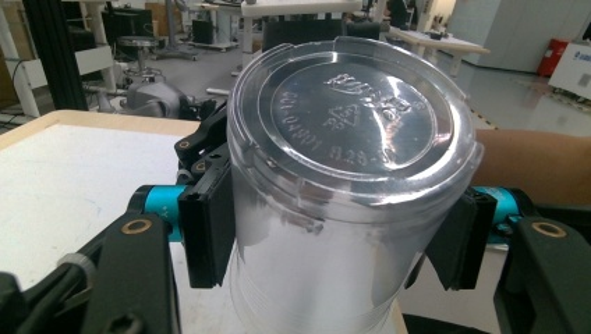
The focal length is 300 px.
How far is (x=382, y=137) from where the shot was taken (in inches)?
3.00

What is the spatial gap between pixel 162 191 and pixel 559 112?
4.58 metres

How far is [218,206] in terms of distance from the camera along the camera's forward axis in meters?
0.09

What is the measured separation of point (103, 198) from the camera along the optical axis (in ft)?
1.17

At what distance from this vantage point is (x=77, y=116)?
58.8 cm

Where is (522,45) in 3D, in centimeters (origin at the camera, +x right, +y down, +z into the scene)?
(342.8, -185.0, 454.7)

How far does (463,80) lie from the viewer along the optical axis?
14.354 feet

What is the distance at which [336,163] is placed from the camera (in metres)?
0.07

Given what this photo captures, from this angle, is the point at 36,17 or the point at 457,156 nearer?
the point at 457,156

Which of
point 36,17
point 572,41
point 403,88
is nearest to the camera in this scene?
point 403,88

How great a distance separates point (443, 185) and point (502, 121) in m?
3.49

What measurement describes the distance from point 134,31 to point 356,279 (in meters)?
3.91

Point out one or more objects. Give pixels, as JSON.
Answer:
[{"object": "clear ribbed plastic cup", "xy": [342, 194]}]

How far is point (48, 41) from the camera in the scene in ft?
3.51

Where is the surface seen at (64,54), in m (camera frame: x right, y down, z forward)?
(-0.860, -0.418, 1.116)

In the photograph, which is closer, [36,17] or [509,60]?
[36,17]

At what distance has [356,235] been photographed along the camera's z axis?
0.238ft

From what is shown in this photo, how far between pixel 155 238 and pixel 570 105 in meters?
5.13
